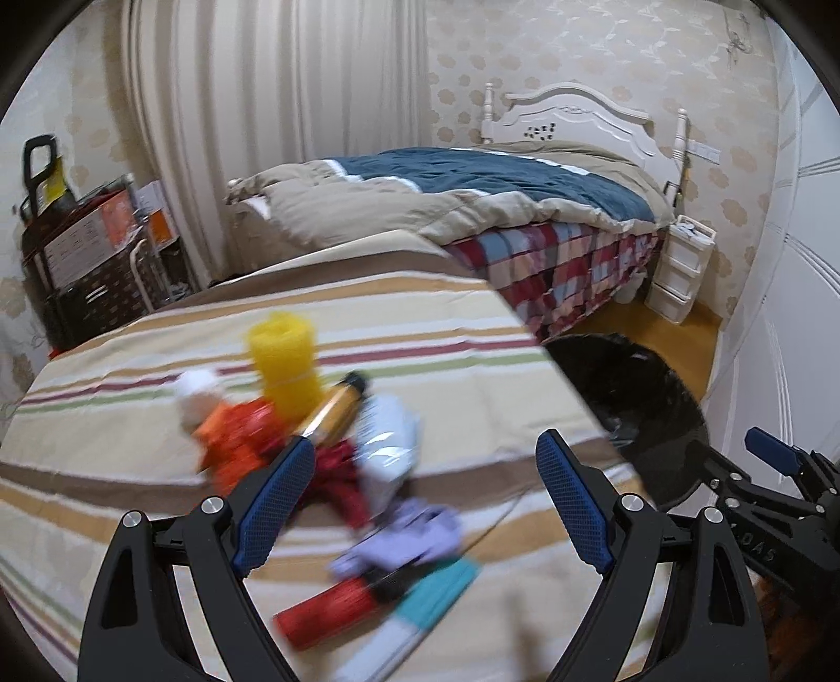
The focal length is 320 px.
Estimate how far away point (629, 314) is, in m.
1.477
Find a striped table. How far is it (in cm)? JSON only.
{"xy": [157, 367], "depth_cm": 26.5}
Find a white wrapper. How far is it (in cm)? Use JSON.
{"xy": [388, 446], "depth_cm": 18.1}
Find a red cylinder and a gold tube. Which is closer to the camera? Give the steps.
Red cylinder: at (326, 617), depth ≈ 10.6 cm
Gold tube: at (330, 412), depth ≈ 20.6 cm
Compare the depths: 10.6 < 20.6
Closer to the camera: red cylinder
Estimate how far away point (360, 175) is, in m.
0.877
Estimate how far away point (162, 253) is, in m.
1.256
